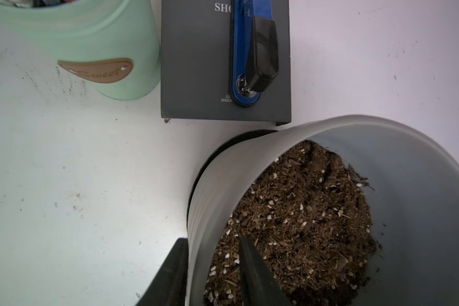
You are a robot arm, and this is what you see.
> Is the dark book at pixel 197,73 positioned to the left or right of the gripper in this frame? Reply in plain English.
The lateral correction needed for the dark book at pixel 197,73 is to the left.
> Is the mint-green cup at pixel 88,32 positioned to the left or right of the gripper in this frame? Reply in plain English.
The lateral correction needed for the mint-green cup at pixel 88,32 is to the left.
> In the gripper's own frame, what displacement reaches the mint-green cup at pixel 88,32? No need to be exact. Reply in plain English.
In the end effector's own frame, reaching the mint-green cup at pixel 88,32 takes a move of 8 centimetres left, 10 centimetres up and 7 centimetres forward.
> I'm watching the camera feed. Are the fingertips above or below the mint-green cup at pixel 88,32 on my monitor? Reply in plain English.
In the frame, the fingertips are below the mint-green cup at pixel 88,32.
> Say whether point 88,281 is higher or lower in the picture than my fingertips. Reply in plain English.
Point 88,281 is lower in the picture.
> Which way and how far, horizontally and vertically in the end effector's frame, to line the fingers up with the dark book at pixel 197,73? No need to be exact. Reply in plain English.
To line the gripper up with the dark book at pixel 197,73 in its own frame, it should move 2 centimetres left and 7 centimetres up.
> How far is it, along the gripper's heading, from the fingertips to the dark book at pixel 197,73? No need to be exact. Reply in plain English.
Along the tool axis, the dark book at pixel 197,73 sits beyond the tool tip by 17 centimetres.
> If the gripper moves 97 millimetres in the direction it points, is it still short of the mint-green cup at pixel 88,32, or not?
no
